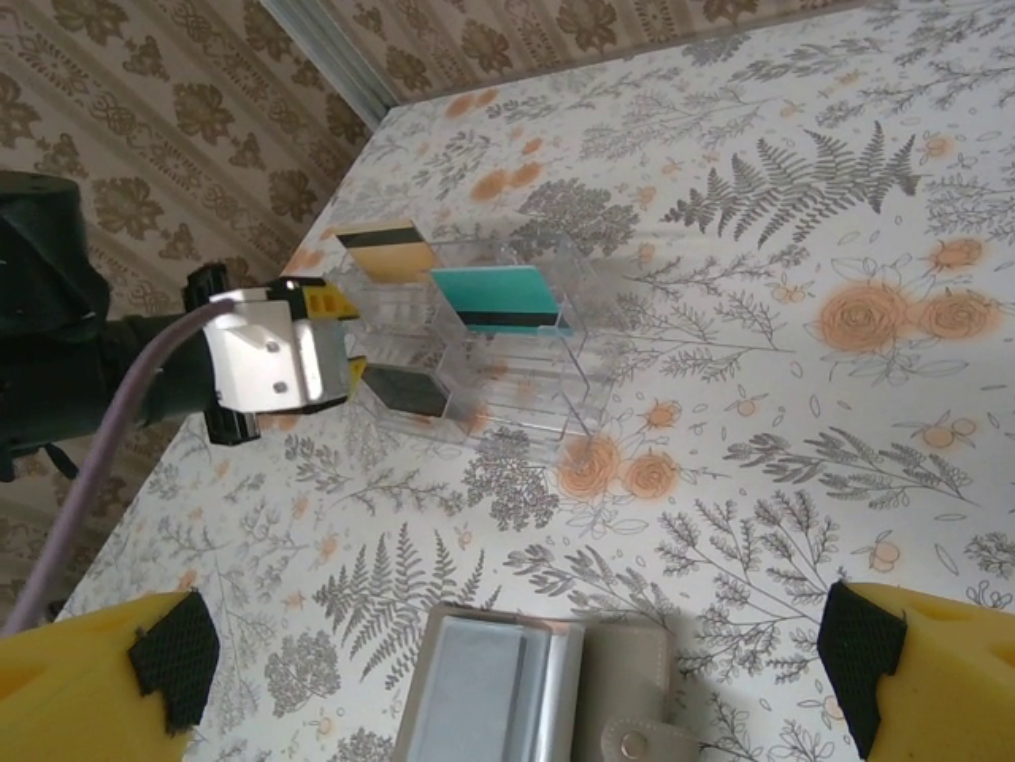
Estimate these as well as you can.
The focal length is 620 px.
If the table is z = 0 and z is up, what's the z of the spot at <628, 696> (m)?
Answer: It's 0.022 m up.
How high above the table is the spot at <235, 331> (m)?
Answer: Its height is 0.184 m.
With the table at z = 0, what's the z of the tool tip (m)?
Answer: The tips are 0.230 m up.
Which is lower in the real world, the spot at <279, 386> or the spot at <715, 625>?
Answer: It's the spot at <715, 625>.
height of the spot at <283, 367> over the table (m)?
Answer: It's 0.164 m up.
